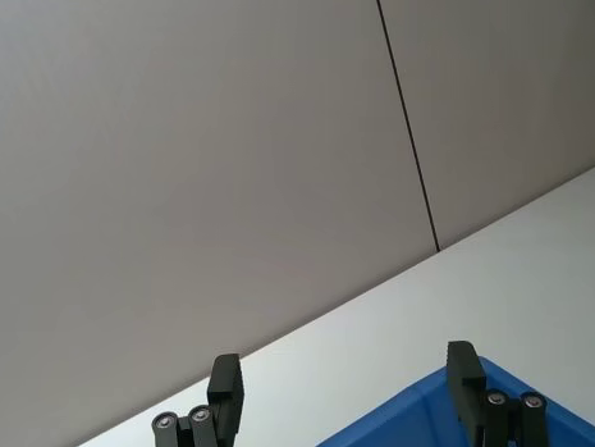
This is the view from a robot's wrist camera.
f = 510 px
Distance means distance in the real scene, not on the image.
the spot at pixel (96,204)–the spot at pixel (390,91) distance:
345 millimetres
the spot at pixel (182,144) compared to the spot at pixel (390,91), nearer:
the spot at pixel (182,144)
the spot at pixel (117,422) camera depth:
522 millimetres
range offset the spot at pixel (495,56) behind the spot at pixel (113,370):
123 millimetres
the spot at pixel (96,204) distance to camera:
476 millimetres
